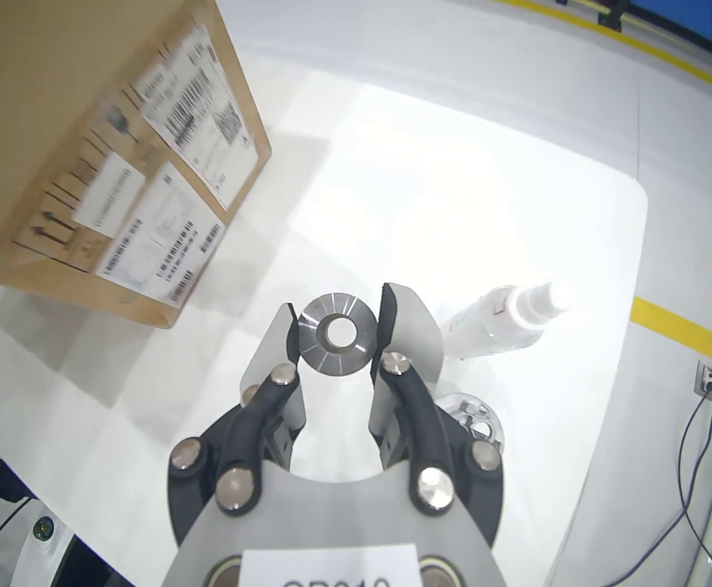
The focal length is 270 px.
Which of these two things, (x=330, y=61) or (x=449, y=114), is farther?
(x=330, y=61)

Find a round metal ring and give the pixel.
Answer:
(335,335)

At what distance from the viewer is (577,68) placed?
3.871ft

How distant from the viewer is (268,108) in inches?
13.05

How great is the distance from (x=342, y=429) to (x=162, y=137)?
27.1cm

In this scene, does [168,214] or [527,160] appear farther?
[527,160]

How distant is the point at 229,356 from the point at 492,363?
9.56 inches

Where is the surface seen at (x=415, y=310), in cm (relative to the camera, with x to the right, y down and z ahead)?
(2.6, 0.7, 10.3)

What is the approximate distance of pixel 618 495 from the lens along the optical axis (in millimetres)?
720

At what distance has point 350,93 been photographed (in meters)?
0.327

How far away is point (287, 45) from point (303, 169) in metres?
1.580

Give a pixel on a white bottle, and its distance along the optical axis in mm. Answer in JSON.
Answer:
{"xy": [500, 322], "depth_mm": 147}

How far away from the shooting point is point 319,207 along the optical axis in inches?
11.39

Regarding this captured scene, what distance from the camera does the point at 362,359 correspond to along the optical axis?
11.5cm

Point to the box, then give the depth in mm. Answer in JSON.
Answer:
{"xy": [112, 139], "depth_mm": 157}

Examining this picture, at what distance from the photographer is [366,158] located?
30.0 cm

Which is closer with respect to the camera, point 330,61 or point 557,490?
point 557,490

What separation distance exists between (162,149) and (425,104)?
0.289 metres

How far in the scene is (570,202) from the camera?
269 millimetres

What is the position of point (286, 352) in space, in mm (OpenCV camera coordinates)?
(-22, 21, 96)
